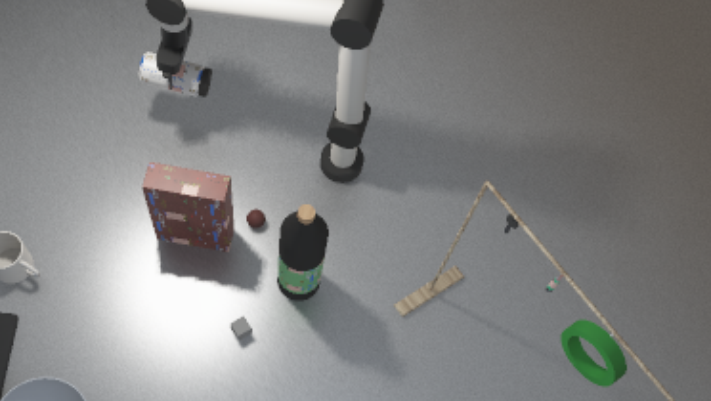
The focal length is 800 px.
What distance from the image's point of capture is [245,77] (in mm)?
1855

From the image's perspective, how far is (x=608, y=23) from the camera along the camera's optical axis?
6.689 ft

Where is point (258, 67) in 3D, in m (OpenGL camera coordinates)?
(-0.227, 0.305, -1.872)

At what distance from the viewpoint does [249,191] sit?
67.59 inches

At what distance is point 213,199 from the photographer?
4.748ft

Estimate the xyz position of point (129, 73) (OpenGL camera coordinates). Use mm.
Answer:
(-521, 290, -1827)

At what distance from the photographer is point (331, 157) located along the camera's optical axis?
172.4 cm

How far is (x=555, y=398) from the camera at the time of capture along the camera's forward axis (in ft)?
5.165

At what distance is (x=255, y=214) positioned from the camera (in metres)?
1.648

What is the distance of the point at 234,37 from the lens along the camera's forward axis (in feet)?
6.250

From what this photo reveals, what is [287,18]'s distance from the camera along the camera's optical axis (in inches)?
53.84

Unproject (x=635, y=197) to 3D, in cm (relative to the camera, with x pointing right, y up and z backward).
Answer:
(61.3, 0.2, -181.3)

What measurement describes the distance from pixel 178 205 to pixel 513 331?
71.8 centimetres
